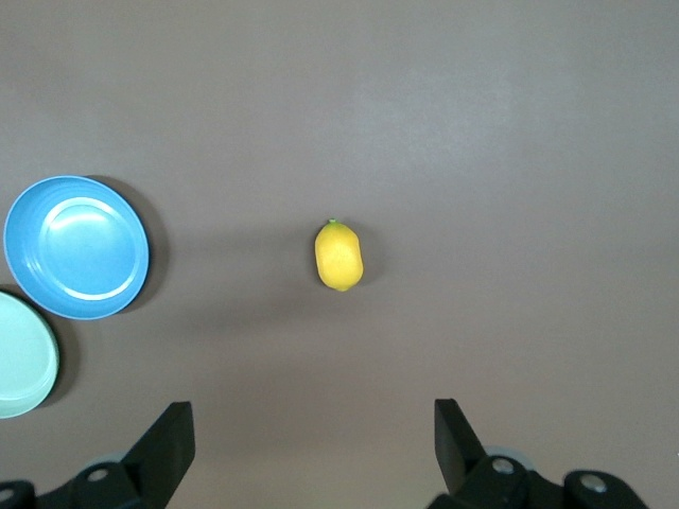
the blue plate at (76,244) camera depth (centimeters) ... 56.6
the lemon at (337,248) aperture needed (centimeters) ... 5.4
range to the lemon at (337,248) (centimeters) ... 49.9
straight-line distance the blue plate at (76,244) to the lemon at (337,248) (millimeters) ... 369
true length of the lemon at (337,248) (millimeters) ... 94
